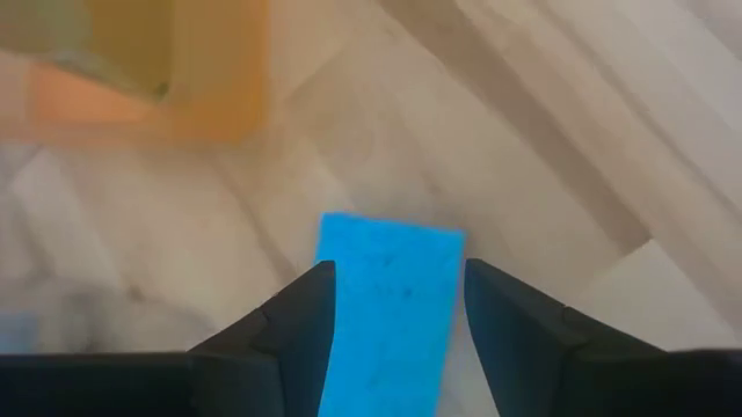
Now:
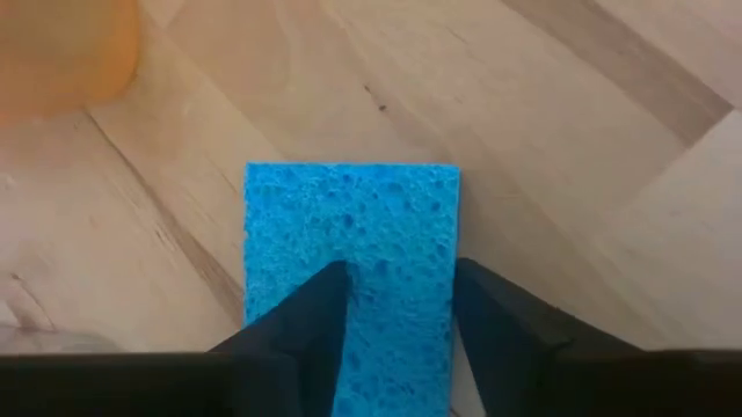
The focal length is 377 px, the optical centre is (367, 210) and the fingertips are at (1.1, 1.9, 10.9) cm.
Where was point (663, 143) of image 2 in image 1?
[606, 249]
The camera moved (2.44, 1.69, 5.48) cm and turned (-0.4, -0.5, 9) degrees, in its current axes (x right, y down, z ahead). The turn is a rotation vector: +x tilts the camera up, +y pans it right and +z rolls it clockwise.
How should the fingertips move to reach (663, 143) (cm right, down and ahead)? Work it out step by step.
In image 1: (606, 249)
Lens distortion: small
With the camera's turn undone = (606, 249) rotated by (0.4, 0.5, -9) degrees = (614, 208)
Disparity in y = 208 - 143 = 65 px
Pixels from centre = 208 - 210 = -2 px
Depth = (focal length * move down - pixels from centre * move ahead) / disparity = (377 * 1.69 - (-2) * 5.48) / 65 = (637.13 - (-10.96)) / 65 = 648.09 / 65 = 10.0 cm
Right of the camera: about 8.0 cm
Down from the camera: about -1.8 cm
Offset = (right, down, depth) - fingertips = (8.0, -1.8, 10.0) - (1.1, 1.9, 10.9) = (6.9, -3.7, -0.9) cm
Would the fingertips close on that exact spot? no
